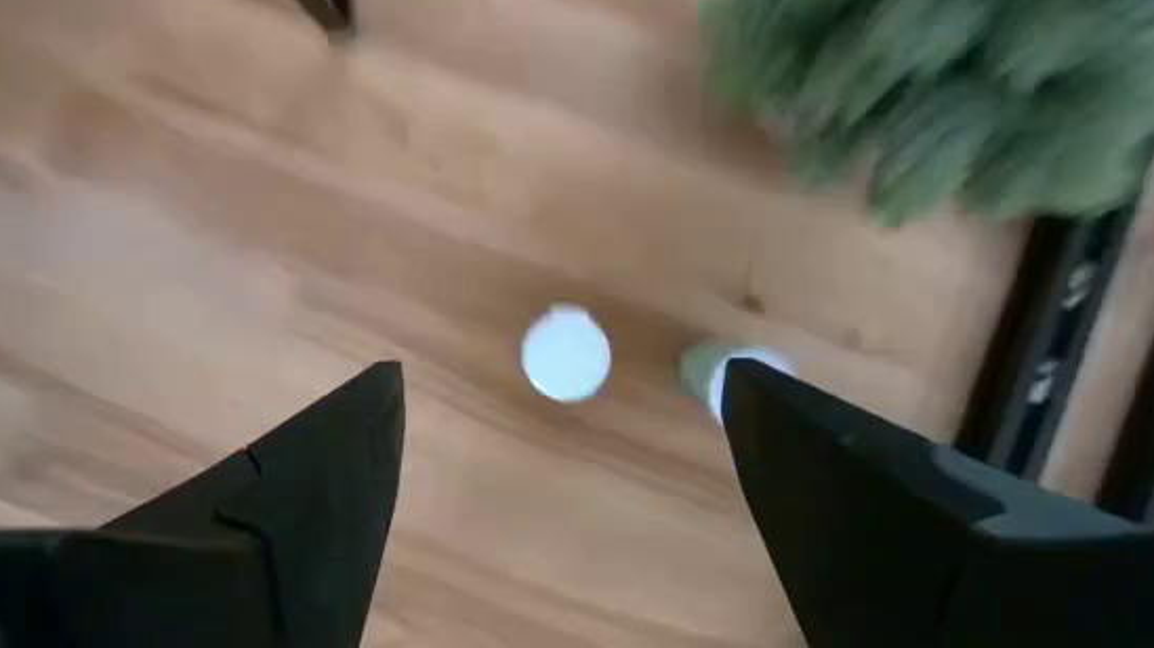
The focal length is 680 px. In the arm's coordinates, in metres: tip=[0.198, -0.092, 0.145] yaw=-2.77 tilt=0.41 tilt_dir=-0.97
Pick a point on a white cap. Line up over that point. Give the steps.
White cap: pixel (564, 354)
Spot straight below the gripper: (577, 343)
Gap right in the picture ≈ -0.003 m
Gap up in the picture ≈ -0.003 m
Picture right, in the arm's axes = (cos(yaw), sin(yaw)) = (cos(-2.77), sin(-2.77)) = (-0.932, -0.363)
Picture up, in the arm's axes = (-sin(yaw), cos(yaw)) = (0.363, -0.932)
Move = gap right × picture right + gap up × picture up = -0.003 × (-0.932, -0.363) + (-0.003) × (0.363, -0.932) = (0.002, 0.004) m
Target = tip + move = (0.198, -0.092) + (0.002, 0.004) = (0.200, -0.088) m
Distance to move = √(0.002² + 0.004²) = 0.004 m
Lined up already (within 0.02 m)? 0.004 < 0.02, so yes
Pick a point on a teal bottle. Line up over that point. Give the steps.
Teal bottle: pixel (701, 371)
Spot straight below the gripper: (577, 343)
Gap right in the picture ≈ 0.048 m
Gap up in the picture ≈ -0.014 m
Picture right, in the arm's axes = (cos(yaw), sin(yaw)) = (cos(-2.77), sin(-2.77)) = (-0.932, -0.363)
Picture up, in the arm's axes = (-sin(yaw), cos(yaw)) = (0.363, -0.932)
Move = gap right × picture right + gap up × picture up = 0.048 × (-0.932, -0.363) + (-0.014) × (0.363, -0.932) = (-0.050, -0.004) m
Target = tip + move = (0.198, -0.092) + (-0.050, -0.004) = (0.148, -0.096) m
Distance to move = √((-0.050)² + (-0.004)²) = 0.050 m
Lined up already (within 0.02 m)? 0.050 ≥ 0.02, so no
